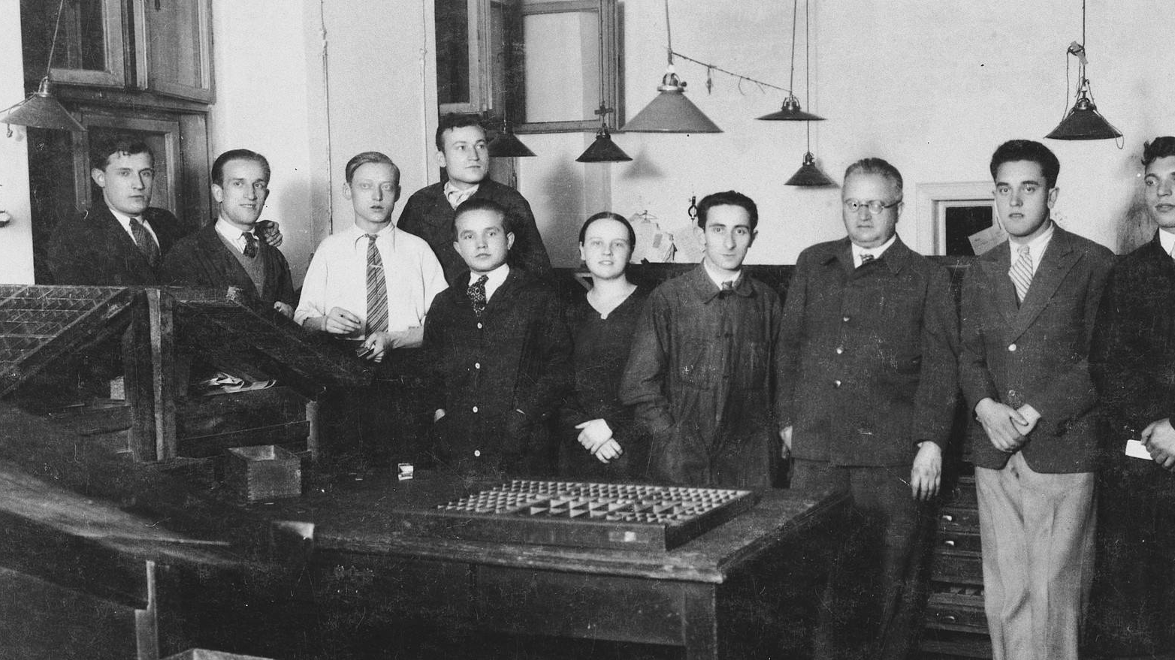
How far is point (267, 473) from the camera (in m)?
3.131
